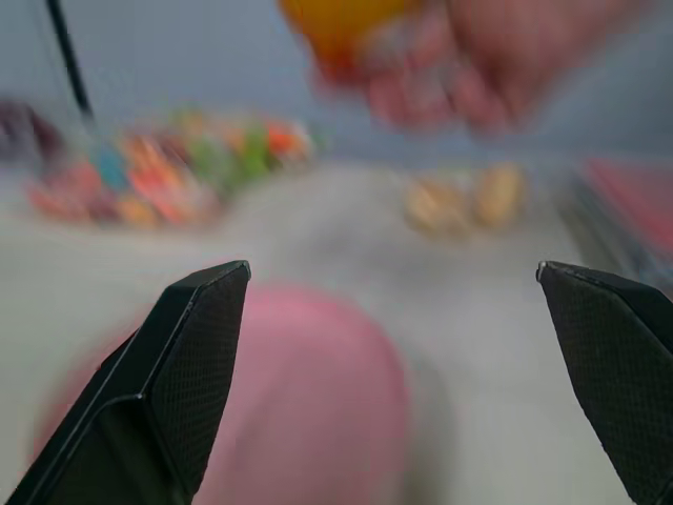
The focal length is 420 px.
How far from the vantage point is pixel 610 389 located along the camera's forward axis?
0.244 feet

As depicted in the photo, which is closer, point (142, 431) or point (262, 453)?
point (142, 431)

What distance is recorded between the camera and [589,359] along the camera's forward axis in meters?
0.081

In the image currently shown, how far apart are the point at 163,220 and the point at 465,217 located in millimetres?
320

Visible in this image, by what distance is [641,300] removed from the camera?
0.233 ft

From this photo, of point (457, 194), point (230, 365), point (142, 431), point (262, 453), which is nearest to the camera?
point (142, 431)

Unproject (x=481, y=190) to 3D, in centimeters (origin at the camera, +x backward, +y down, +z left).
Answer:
(-43.6, -6.4, -15.8)

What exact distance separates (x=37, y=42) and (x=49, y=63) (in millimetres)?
42

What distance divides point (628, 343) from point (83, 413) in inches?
3.33

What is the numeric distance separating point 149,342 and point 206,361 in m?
0.013

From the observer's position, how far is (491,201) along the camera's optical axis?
42.7 centimetres

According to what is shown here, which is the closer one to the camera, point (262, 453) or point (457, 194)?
point (262, 453)

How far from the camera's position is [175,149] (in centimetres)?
49.7

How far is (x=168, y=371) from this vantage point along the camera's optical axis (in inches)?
2.43

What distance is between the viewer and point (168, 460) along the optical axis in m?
0.062

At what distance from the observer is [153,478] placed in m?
0.062

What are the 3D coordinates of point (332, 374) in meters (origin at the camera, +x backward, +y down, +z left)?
(-0.239, 0.070, -0.001)

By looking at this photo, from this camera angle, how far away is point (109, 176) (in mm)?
451

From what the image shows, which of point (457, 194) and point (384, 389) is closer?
point (384, 389)

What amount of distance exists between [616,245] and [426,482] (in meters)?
0.242

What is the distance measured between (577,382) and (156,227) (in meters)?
0.419

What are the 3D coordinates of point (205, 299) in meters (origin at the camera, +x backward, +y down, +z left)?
(-0.075, 0.009, 0.023)

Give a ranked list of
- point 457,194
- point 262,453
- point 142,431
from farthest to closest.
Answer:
point 457,194 → point 262,453 → point 142,431
